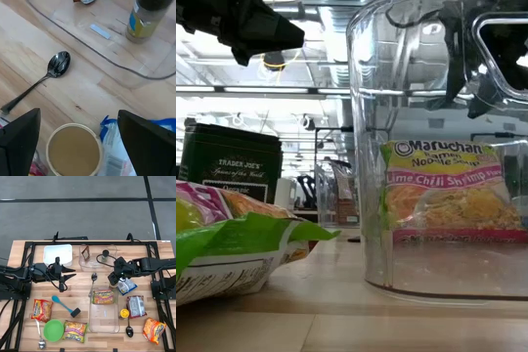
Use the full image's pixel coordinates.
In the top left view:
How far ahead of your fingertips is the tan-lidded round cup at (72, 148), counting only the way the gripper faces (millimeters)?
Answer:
About 36 millimeters.
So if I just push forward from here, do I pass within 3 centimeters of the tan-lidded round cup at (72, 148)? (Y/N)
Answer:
N.
